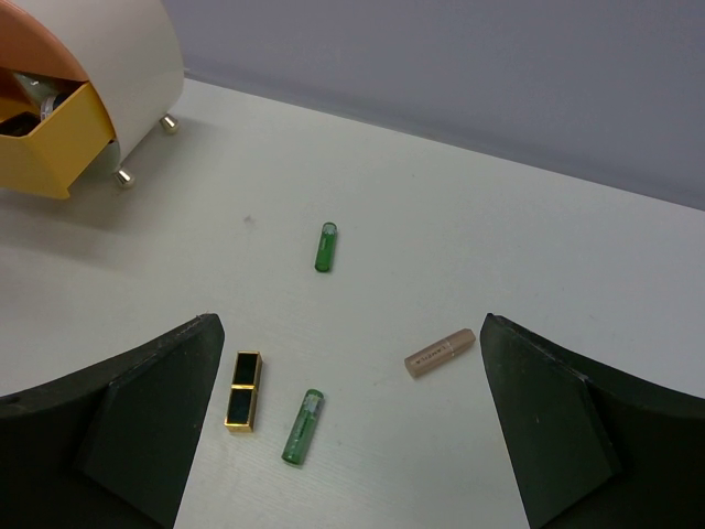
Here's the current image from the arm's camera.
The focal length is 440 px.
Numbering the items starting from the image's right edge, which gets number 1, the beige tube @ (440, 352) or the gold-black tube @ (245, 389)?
the beige tube

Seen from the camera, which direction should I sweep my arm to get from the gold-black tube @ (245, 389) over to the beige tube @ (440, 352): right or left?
right

